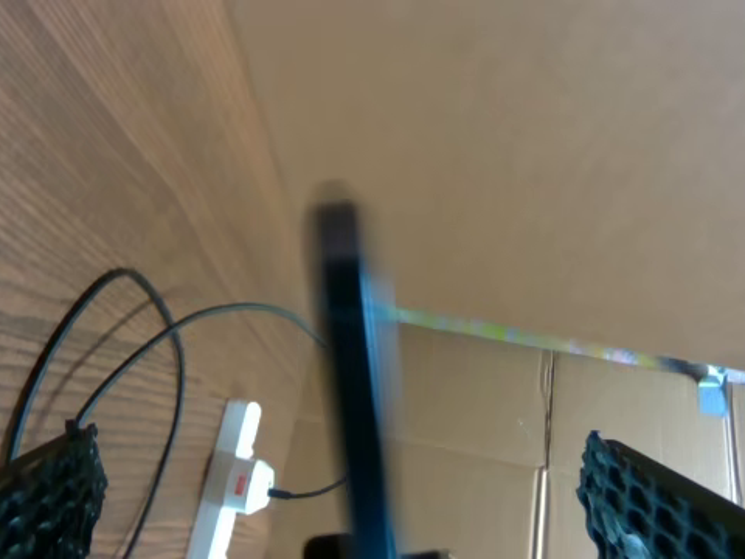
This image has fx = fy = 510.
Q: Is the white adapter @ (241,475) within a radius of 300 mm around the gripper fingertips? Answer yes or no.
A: no
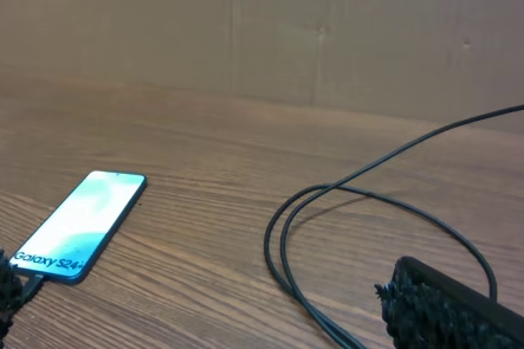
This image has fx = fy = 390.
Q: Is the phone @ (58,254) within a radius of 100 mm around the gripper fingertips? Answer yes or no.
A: no
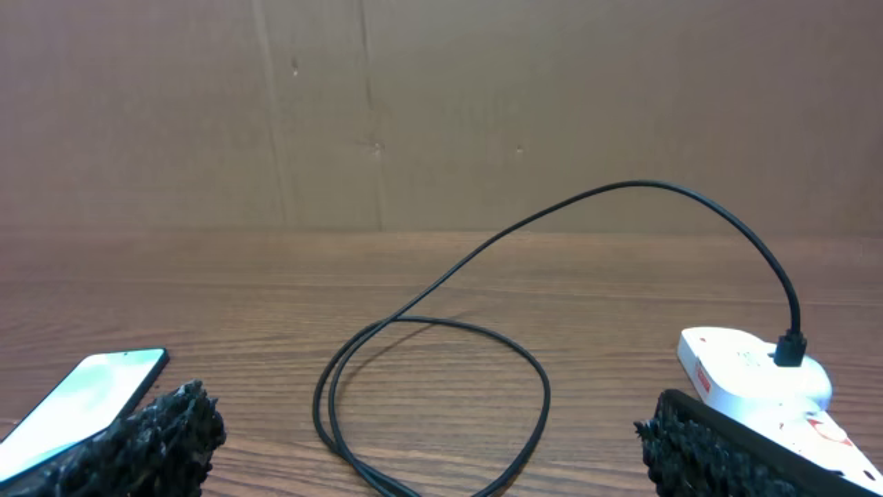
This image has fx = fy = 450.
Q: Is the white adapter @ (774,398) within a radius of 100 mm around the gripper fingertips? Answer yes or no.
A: no
